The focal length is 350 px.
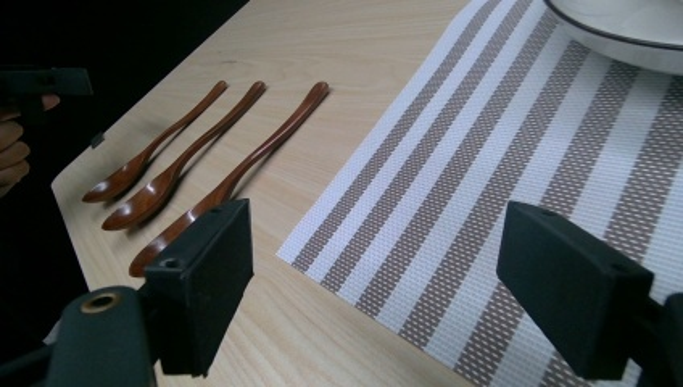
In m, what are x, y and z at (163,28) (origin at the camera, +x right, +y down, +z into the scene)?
(-0.524, -0.487, 1.027)

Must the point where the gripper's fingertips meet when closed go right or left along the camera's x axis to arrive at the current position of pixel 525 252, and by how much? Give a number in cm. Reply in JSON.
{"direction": "right", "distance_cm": 3.6}

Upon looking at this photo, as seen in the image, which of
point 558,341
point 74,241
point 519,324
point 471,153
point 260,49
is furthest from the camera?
point 260,49

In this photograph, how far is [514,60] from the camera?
0.190 m

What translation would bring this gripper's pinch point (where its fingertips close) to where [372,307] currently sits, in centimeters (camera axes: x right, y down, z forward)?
(0.4, 3.9, 2.7)

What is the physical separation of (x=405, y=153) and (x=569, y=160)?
0.244ft

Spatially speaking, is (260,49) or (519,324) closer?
(519,324)

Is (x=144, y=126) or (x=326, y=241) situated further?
(x=144, y=126)

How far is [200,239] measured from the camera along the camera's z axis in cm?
7.3

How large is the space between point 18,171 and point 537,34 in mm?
448

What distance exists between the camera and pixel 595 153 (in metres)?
0.134

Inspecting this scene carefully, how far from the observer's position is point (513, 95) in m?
0.174

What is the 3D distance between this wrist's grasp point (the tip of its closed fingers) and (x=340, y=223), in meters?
0.066

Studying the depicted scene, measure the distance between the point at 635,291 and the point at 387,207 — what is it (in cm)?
11.3

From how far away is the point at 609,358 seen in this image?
6.4 centimetres

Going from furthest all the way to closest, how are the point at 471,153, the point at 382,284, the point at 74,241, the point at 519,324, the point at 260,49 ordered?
the point at 260,49, the point at 74,241, the point at 471,153, the point at 382,284, the point at 519,324

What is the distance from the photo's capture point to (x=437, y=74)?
217 millimetres

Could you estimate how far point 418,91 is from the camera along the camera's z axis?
21.6 centimetres

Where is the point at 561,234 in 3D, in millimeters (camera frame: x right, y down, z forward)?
(46, 9, 73)

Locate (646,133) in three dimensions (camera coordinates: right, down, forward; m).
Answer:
(0.114, -0.022, 0.130)

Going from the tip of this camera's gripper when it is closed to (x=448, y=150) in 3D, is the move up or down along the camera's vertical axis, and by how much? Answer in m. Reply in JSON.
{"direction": "up", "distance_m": 0.027}

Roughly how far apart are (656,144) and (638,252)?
0.150 ft

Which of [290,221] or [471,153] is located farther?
[290,221]

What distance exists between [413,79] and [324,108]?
0.221 feet

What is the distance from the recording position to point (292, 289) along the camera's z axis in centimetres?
16.5

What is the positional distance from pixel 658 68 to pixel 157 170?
0.359m

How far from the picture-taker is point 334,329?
0.142 meters
